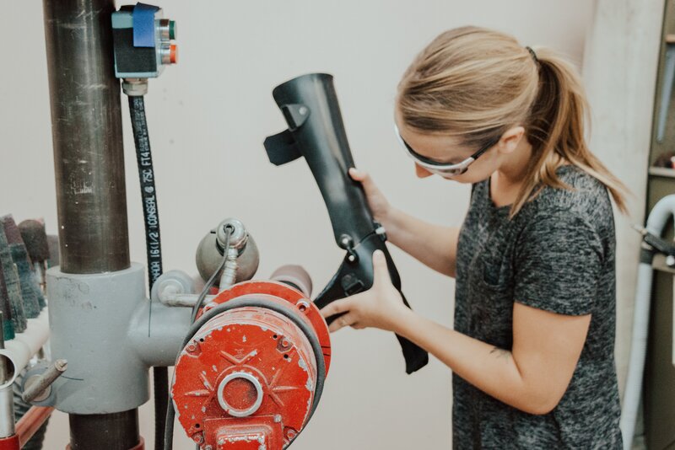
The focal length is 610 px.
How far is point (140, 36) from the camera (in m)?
0.74
